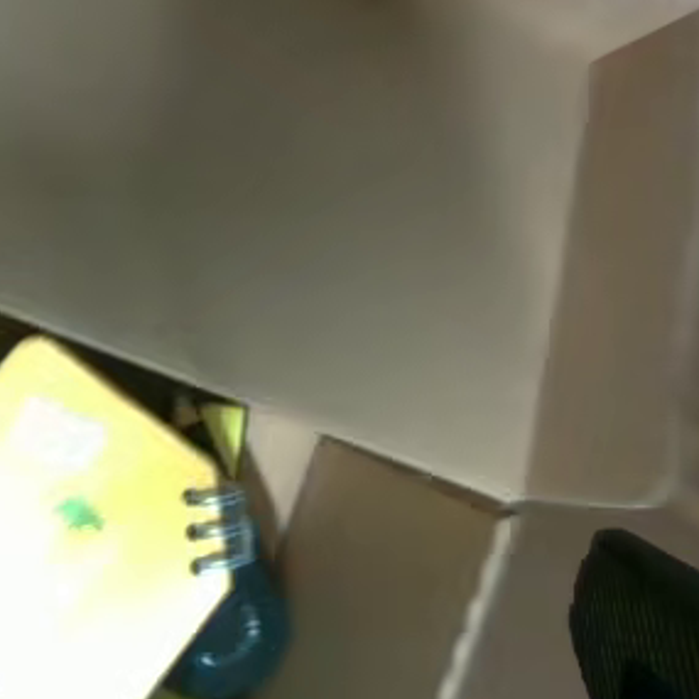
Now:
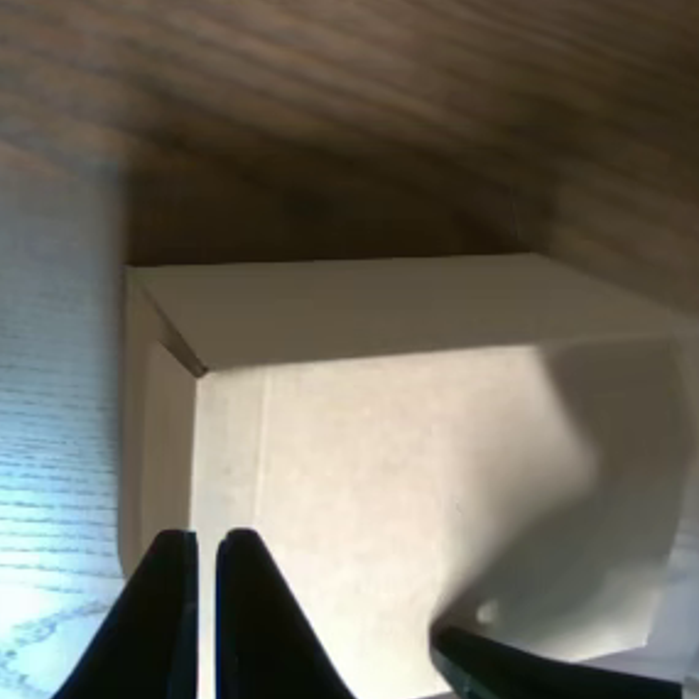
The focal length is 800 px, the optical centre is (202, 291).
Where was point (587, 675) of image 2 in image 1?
moved
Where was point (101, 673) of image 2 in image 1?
on the gripper
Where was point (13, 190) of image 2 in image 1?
out of view
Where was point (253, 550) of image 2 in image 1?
on the gripper
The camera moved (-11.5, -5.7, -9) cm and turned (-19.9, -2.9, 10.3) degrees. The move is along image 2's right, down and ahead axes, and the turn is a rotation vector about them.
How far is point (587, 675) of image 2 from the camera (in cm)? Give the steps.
In image 1: it moved, so can't triangulate
Depth by eye ≈ 24.0 cm
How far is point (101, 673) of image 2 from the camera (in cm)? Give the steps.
In image 1: it moves with the camera, so can't triangulate
Depth by eye ≈ 6.1 cm
